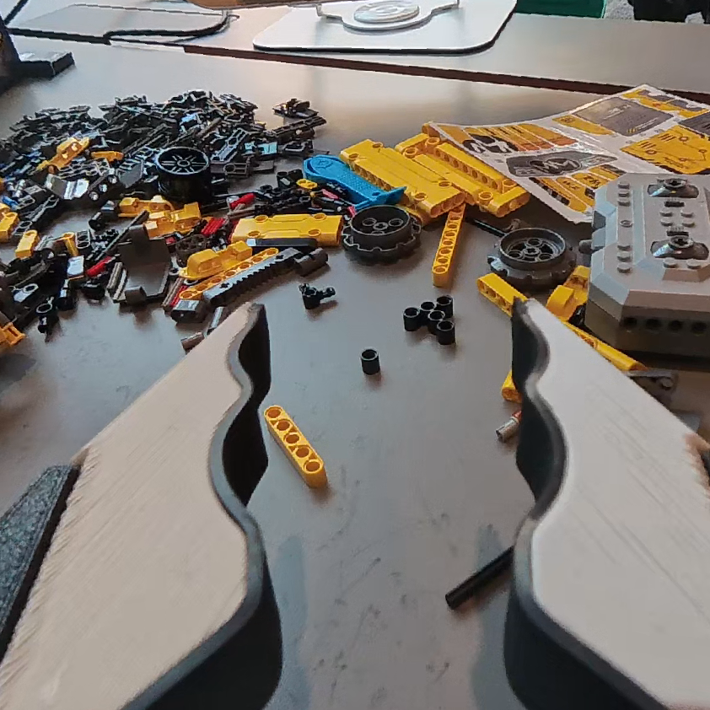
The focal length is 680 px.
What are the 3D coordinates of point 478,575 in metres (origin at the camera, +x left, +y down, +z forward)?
(-0.037, 0.065, 0.196)

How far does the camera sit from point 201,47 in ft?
2.176

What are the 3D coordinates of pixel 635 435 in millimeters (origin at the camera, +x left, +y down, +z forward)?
(-40, 12, 95)

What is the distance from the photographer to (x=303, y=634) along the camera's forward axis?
0.638 ft

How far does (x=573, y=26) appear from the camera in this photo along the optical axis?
590 millimetres

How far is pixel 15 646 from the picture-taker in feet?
0.226

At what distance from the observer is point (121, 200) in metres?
0.406

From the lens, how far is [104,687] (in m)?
0.065

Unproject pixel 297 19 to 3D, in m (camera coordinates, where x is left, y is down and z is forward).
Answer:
(0.054, -0.329, 0.688)

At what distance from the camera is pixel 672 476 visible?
0.087 metres

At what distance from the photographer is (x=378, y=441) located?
24.9 centimetres

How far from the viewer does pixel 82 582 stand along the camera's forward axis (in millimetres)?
75
